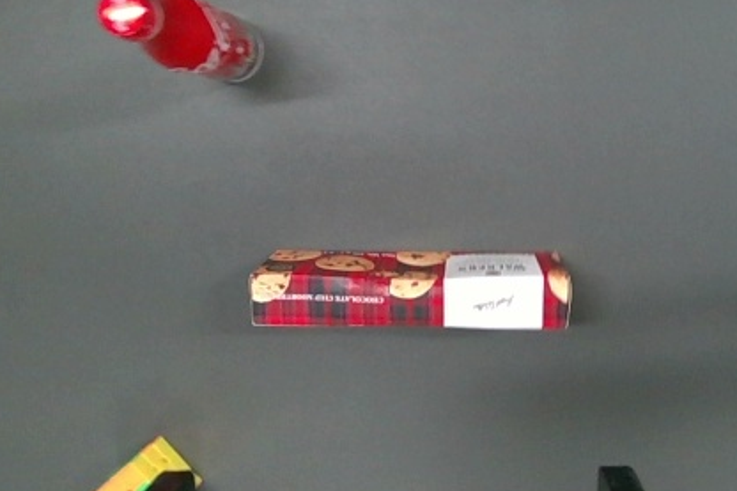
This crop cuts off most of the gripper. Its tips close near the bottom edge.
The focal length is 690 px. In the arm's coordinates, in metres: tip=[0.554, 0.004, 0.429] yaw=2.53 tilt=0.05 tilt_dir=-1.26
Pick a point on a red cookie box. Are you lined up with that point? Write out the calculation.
Red cookie box: pixel (408, 289)
Going straight down, the gripper lands at: (446, 246)
Gap right in the picture ~ -0.025 m
Gap up in the picture ~ -0.020 m
Picture right, in the arm's axes = (cos(yaw), sin(yaw)) = (cos(2.53), sin(2.53)) = (-0.819, 0.574)
Picture up, in the arm's axes = (-sin(yaw), cos(yaw)) = (-0.574, -0.819)
Move = gap right * picture right + gap up * picture up = -0.025 * (-0.819, 0.574) + (-0.020) * (-0.574, -0.819) = (0.032, 0.002) m
New position = tip + move = (0.554, 0.004) + (0.032, 0.002) = (0.586, 0.006) m
Distance to move = sqrt(0.032**2 + 0.002**2) = 0.032 m
Lined up (within 0.02 m)? 0.032 >= 0.02, so no
